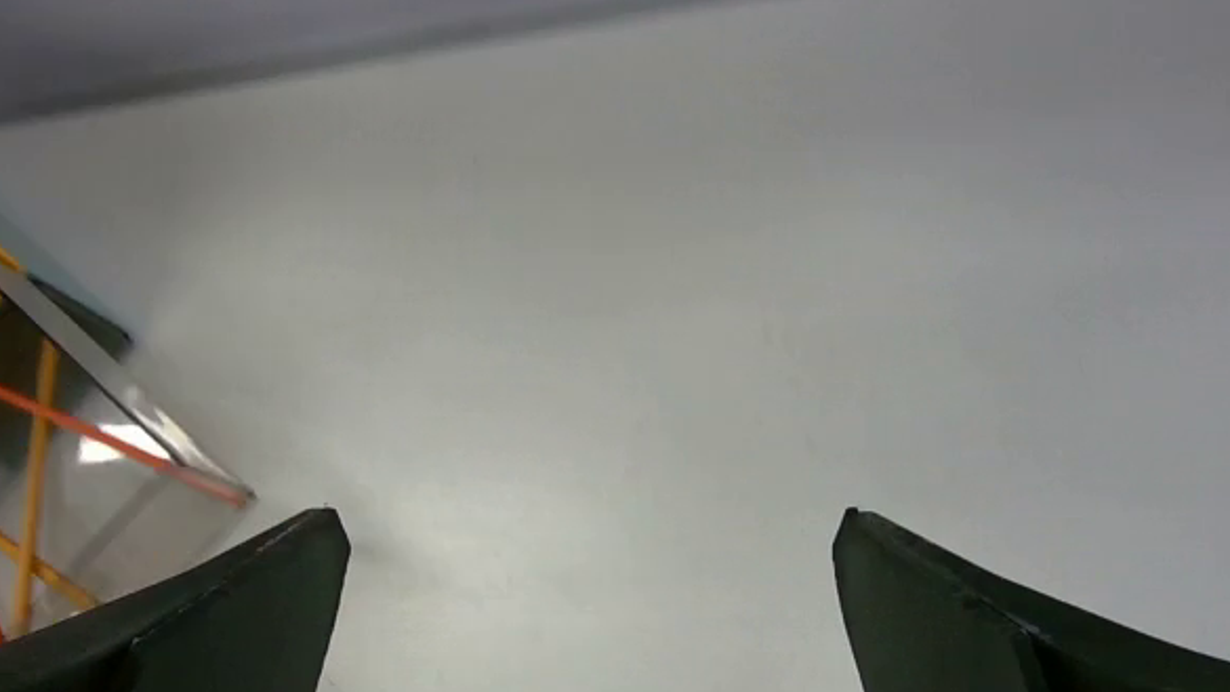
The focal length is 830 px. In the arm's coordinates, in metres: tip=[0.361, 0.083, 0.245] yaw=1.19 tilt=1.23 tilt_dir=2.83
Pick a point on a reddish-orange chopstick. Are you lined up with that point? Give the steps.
Reddish-orange chopstick: pixel (238, 499)
Going straight down, the gripper lands at: (698, 650)
Gap right in the picture ≈ -0.243 m
Gap up in the picture ≈ 0.083 m
Picture right, in the arm's axes = (cos(yaw), sin(yaw)) = (cos(1.19), sin(1.19)) = (0.372, 0.928)
Picture up, in the arm's axes = (-sin(yaw), cos(yaw)) = (-0.928, 0.372)
Move = gap right · picture right + gap up · picture up = -0.243 · (0.372, 0.928) + 0.083 · (-0.928, 0.372) = (-0.167, -0.195) m
Goal = tip + move = (0.361, 0.083) + (-0.167, -0.195) = (0.194, -0.112) m
Distance to move = √((-0.167)² + (-0.195)²) = 0.257 m
Lined up (within 0.02 m)? 0.257 ≥ 0.02, so no
